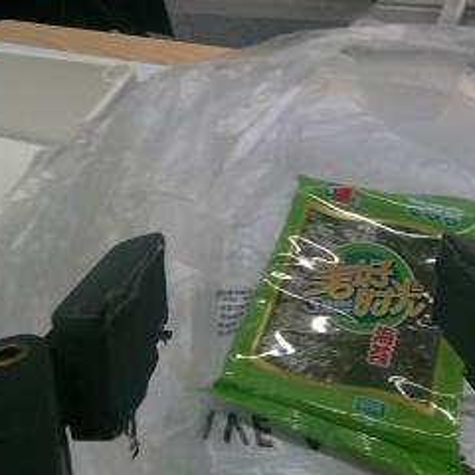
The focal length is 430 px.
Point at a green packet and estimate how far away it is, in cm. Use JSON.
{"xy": [345, 369], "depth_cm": 19.7}
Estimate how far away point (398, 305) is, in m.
0.211
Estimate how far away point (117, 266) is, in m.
0.083
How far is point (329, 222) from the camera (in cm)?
23.7
